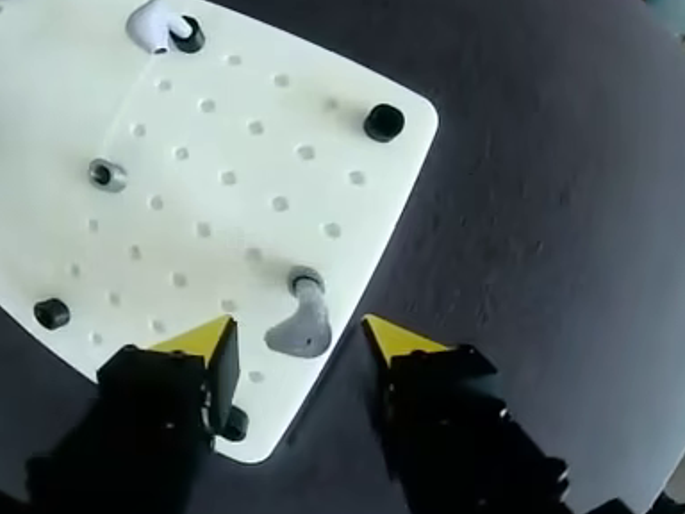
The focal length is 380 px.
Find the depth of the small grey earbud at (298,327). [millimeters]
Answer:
101 mm
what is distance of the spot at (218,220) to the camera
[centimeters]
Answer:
12.7 cm
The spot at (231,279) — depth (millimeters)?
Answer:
129 mm
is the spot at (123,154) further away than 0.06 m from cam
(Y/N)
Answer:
Y
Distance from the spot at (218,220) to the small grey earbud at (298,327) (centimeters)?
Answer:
5.2 cm
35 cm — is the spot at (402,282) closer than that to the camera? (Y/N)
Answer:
Y
